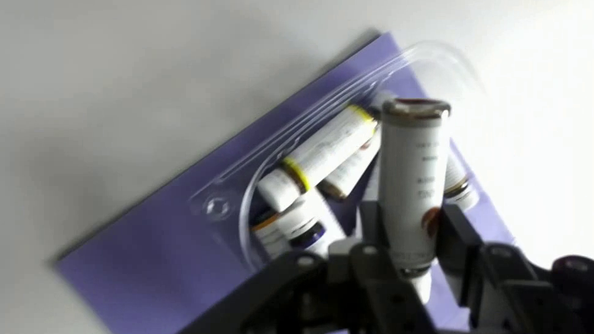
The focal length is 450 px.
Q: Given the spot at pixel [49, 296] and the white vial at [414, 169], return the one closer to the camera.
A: the white vial at [414, 169]
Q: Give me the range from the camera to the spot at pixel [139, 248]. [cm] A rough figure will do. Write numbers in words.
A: twenty-seven centimetres
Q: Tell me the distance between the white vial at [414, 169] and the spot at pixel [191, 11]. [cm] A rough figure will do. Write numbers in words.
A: twenty centimetres
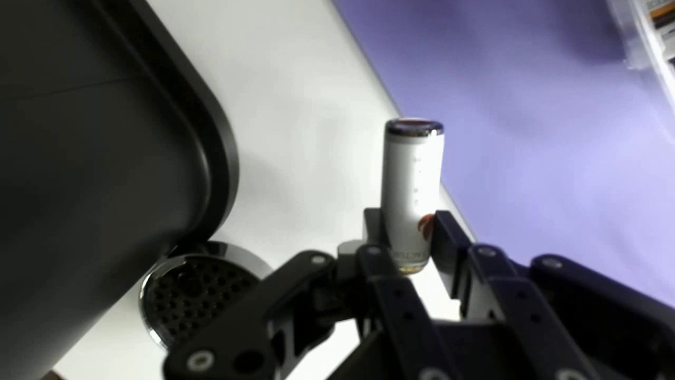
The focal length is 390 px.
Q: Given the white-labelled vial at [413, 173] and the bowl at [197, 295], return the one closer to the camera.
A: the white-labelled vial
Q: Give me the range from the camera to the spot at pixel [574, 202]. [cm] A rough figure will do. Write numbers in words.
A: twenty centimetres
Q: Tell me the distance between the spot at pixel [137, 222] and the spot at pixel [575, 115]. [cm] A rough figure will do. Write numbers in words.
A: twenty-one centimetres
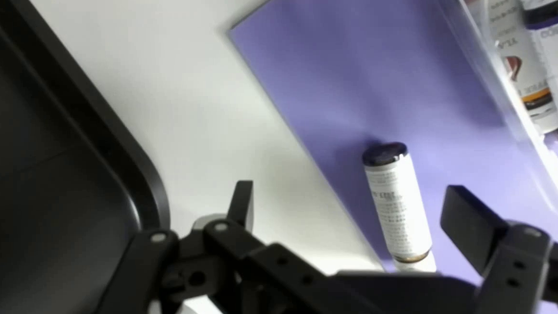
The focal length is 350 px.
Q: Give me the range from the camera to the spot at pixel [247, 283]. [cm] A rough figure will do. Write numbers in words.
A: nine centimetres
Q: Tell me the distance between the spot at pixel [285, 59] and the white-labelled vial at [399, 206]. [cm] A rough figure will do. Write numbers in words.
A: ten centimetres
